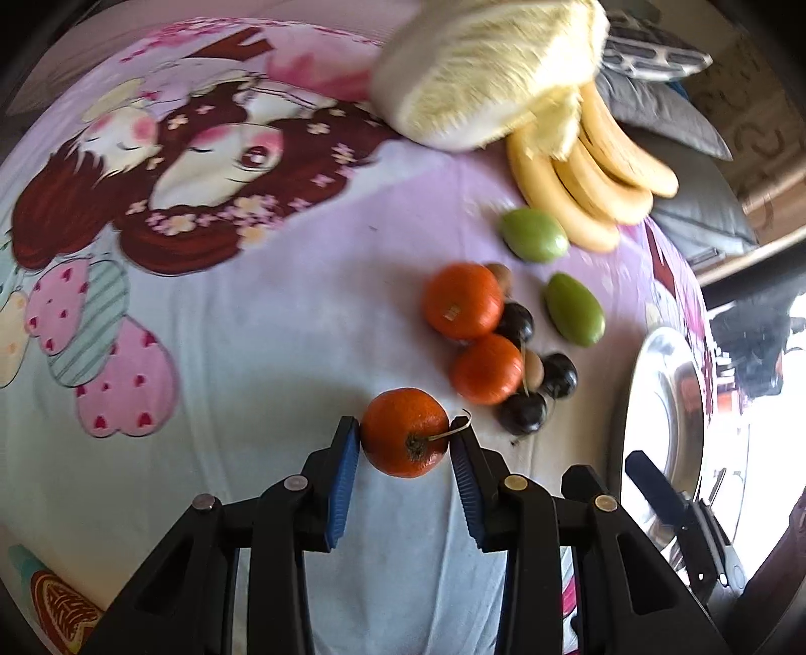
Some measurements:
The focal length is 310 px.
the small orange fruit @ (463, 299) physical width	0.040 m.
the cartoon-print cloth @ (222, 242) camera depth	0.136 m.
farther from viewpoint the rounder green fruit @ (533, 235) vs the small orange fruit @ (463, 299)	The rounder green fruit.
